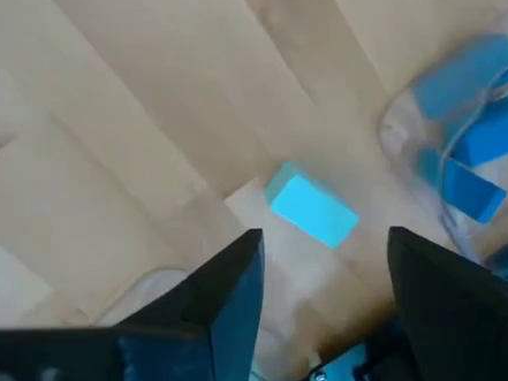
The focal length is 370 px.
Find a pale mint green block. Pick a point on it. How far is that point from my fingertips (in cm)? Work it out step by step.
Where the fingertips would meet: pixel (326, 248), depth ≈ 10.9 cm
Pale mint green block: pixel (312, 211), depth ≈ 25.4 cm
Ahead = object depth − fingertip depth = 25.4 − 10.9 = 14.5 cm
Right of the fingertips ≈ 0.5 cm
Down from the fingertips ≈ -0.1 cm
Straight-line distance = √(ahead² + right² + down²) = √(14.5² + 0.5² + (-0.1)²) = 14.5 cm
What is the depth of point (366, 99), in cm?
25.9
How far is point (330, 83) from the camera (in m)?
0.25
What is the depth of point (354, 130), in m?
0.27
